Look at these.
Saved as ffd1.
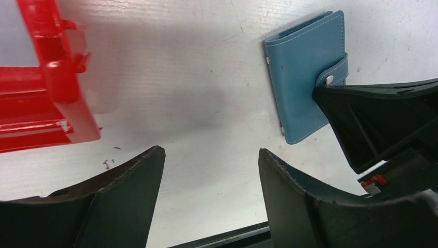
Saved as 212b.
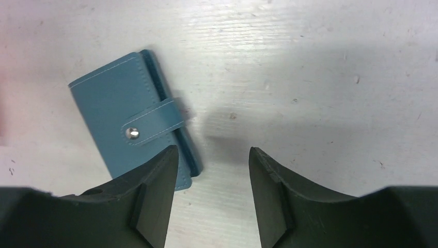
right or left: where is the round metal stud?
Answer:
left
